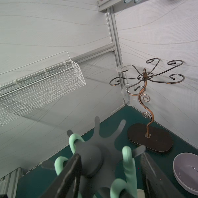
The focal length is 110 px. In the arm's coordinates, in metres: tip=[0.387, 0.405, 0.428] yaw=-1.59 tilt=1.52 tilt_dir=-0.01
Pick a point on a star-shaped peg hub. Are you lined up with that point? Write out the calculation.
Star-shaped peg hub: pixel (91, 159)
Spot straight below the gripper: (114, 174)
Error right in the image ≈ -0.021 m
Error up in the image ≈ 0.010 m
Image right, in the arm's axes = (cos(yaw), sin(yaw)) = (cos(-1.59), sin(-1.59)) = (-0.019, -1.000)
Image up, in the arm's axes = (-sin(yaw), cos(yaw)) = (1.000, -0.019)
Move = error right × image right + error up × image up = -0.021 × (-0.019, -1.000) + 0.010 × (1.000, -0.019) = (0.010, 0.021) m
Target = tip + move = (0.387, 0.405) + (0.010, 0.021) = (0.397, 0.426) m
Distance to move = √(0.010² + 0.021²) = 0.023 m
Lined up (within 0.02 m)? 0.023 ≥ 0.02, so no
